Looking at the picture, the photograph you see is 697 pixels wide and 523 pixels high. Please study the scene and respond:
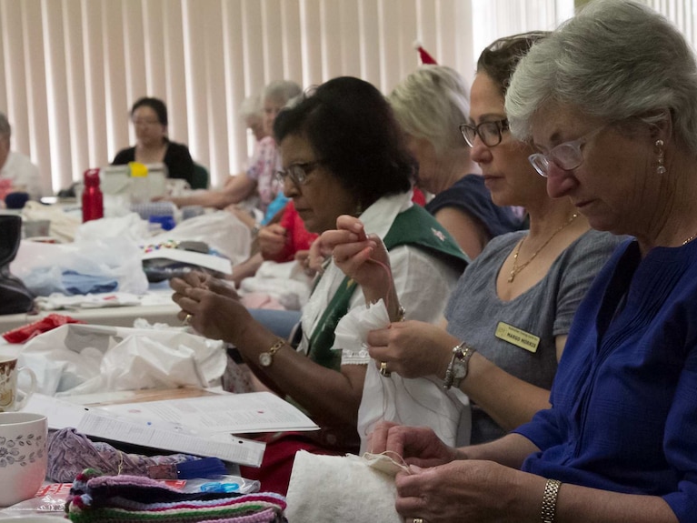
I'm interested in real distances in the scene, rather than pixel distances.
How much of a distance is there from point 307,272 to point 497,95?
1.79 metres

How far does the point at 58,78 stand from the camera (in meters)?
7.60

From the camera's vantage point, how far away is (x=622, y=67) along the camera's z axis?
1191mm

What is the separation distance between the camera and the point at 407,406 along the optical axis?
1.78 m

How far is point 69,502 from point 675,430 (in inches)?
27.5

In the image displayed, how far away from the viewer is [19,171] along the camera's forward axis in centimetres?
682

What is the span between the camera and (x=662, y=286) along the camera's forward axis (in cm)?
121

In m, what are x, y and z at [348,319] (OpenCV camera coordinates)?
(0.00, 0.11, 1.74)

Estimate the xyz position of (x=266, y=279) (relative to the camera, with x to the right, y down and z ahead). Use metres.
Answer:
(-0.33, 0.07, 3.69)

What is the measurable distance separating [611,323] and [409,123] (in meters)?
1.59

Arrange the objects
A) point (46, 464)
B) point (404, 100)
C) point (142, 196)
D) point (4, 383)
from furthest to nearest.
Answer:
point (142, 196) → point (404, 100) → point (4, 383) → point (46, 464)

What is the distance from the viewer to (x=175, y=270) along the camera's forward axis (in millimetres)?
2953

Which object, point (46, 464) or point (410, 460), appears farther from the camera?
point (410, 460)

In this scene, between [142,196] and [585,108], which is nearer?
[585,108]

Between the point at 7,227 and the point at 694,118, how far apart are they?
192 cm

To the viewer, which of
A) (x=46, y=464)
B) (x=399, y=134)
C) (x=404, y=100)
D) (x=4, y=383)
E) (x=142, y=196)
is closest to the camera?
(x=46, y=464)

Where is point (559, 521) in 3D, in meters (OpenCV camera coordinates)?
(0.27, 0.34, 1.18)

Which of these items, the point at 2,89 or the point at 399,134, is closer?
the point at 399,134

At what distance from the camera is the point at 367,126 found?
7.36 feet

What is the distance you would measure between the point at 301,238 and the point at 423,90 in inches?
45.2

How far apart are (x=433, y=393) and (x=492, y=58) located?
2.21ft

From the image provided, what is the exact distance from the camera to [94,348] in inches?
74.3

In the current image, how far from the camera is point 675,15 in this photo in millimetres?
3835
